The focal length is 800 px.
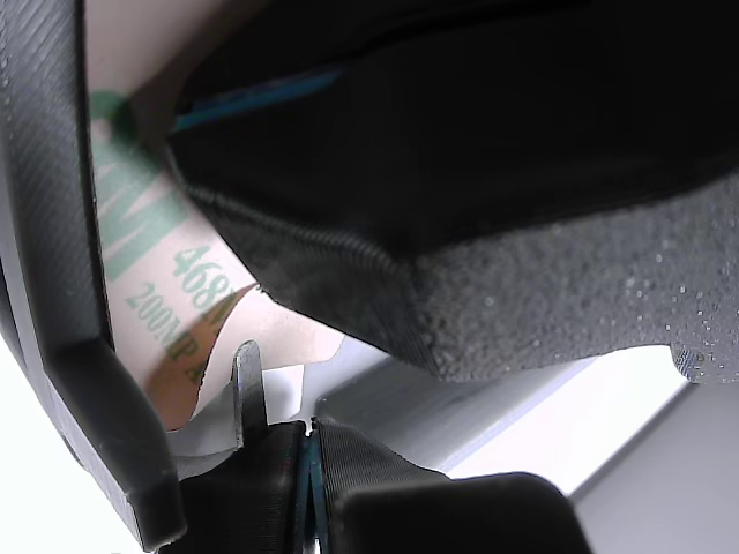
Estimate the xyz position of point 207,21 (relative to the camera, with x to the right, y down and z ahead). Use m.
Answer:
(-0.016, -0.026, 0.069)

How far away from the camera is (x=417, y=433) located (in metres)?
0.13

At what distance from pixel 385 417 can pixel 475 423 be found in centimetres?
1.6

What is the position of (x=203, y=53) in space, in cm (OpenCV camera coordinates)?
(-1.7, -2.3, 7.1)

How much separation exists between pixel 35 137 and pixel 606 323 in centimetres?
5.6

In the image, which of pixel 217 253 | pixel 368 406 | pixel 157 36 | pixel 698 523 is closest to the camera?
pixel 157 36

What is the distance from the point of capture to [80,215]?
0.245ft

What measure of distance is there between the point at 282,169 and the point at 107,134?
20 mm

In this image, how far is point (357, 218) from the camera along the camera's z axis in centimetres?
5.8

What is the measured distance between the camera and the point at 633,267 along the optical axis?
0.200ft

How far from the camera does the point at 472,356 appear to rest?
0.07m

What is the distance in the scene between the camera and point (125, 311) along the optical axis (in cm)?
8.6

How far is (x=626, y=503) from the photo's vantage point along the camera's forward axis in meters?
0.78

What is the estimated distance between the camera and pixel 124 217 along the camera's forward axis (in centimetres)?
7.8

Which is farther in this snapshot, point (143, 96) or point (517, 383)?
point (517, 383)

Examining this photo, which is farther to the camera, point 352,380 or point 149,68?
point 352,380

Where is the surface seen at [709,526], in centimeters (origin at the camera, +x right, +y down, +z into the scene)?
(36.0, 25.6, 77.0)

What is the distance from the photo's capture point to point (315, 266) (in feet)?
0.22

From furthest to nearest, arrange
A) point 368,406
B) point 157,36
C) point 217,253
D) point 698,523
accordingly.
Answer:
point 698,523
point 368,406
point 217,253
point 157,36

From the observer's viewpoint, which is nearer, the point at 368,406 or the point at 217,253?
the point at 217,253

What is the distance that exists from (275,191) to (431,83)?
0.049 feet

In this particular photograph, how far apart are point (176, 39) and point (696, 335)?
0.199 ft
